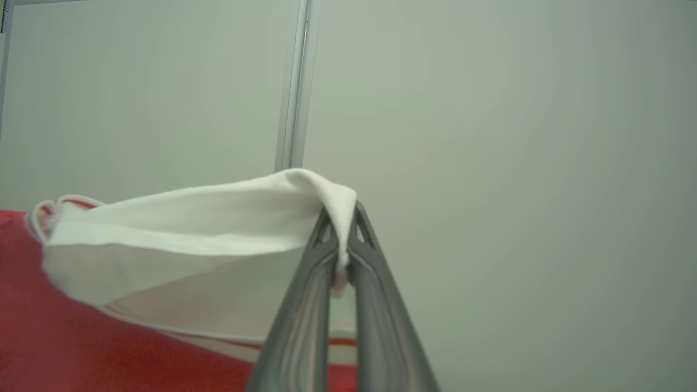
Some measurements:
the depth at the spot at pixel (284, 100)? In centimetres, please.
Measured from the camera, the spot at pixel (284, 100) is 63.1 centimetres away.
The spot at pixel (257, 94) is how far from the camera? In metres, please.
In camera coordinates, the spot at pixel (257, 94) has a depth of 0.640 metres.
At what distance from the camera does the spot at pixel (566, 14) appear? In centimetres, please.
The camera sees the spot at pixel (566, 14) at a depth of 51.7 centimetres.
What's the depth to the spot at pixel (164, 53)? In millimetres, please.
Measured from the camera, the spot at pixel (164, 53) is 667 millimetres away.
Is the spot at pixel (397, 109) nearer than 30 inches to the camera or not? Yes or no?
Yes.
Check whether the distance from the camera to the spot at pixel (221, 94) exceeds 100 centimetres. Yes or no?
No.
